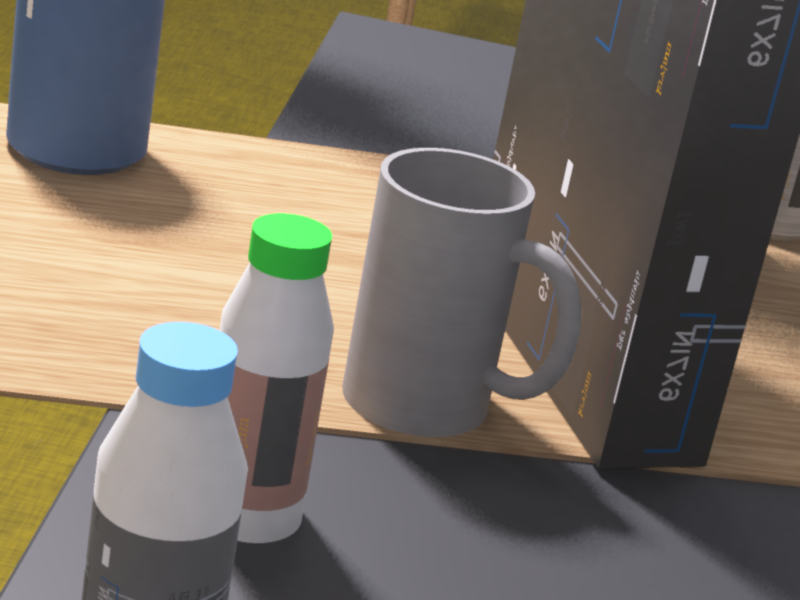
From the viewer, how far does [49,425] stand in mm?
2030

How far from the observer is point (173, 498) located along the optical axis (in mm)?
573

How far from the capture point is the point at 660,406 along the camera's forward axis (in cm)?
81.4

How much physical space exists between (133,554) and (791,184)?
0.590 meters

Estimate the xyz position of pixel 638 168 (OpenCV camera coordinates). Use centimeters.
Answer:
(10.0, -5.5, 78.7)

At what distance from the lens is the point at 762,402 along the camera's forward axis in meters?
0.904

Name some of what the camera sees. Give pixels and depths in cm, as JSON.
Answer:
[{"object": "mug", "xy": [448, 294], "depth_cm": 79.0}]

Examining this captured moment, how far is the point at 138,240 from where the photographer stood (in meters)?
0.948

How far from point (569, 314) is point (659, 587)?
120 millimetres

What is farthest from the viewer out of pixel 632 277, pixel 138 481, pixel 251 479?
pixel 632 277

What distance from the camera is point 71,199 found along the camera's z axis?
978 mm

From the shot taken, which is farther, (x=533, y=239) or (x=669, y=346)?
(x=533, y=239)

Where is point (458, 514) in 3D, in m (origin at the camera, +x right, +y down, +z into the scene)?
(0.024, 0.089, 0.775)

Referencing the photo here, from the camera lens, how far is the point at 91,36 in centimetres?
96.6

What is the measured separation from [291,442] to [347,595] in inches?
2.43

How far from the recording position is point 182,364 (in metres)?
0.564

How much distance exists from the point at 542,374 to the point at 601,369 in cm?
3.1

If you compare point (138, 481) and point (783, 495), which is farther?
point (783, 495)
